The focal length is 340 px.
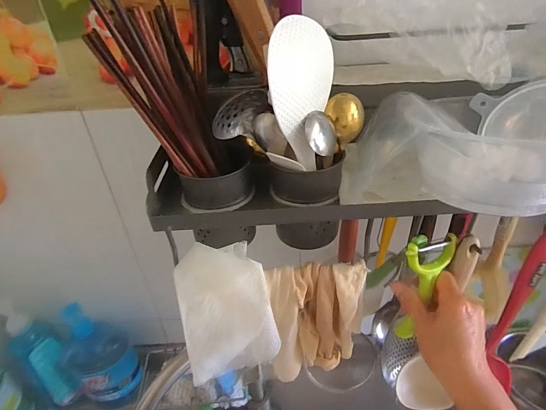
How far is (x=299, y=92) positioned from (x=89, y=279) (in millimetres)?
526

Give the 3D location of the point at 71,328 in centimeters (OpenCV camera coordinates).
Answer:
(-35.9, 22.0, 59.6)

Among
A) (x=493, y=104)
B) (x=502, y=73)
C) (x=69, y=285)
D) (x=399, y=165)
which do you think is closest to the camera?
(x=493, y=104)

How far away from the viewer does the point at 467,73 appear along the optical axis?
1.071 ft

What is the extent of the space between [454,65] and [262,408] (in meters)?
0.617

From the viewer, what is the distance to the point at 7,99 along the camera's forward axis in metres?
0.476

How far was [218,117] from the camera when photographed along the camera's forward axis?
309 millimetres

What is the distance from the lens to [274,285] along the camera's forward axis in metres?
0.365

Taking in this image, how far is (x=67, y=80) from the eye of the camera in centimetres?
45.2

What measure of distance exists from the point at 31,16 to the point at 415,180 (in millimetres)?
493

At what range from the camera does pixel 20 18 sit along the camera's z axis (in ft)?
1.365

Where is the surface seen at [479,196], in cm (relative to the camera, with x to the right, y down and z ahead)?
(19.3, -0.8, 31.9)

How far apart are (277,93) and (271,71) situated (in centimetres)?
1.8

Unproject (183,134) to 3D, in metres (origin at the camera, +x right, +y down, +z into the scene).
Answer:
(-0.086, -0.067, 0.327)

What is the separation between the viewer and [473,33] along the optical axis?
0.322 metres

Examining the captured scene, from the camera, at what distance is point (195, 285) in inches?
14.00

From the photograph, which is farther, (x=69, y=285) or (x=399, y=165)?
(x=69, y=285)

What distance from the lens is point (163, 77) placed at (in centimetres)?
30.2

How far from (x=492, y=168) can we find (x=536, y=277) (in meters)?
0.159

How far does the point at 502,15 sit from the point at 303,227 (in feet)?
0.930

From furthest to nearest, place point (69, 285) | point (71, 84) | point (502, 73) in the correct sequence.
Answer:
1. point (69, 285)
2. point (71, 84)
3. point (502, 73)

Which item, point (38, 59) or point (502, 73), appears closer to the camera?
point (502, 73)

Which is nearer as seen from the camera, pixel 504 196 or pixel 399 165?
pixel 504 196
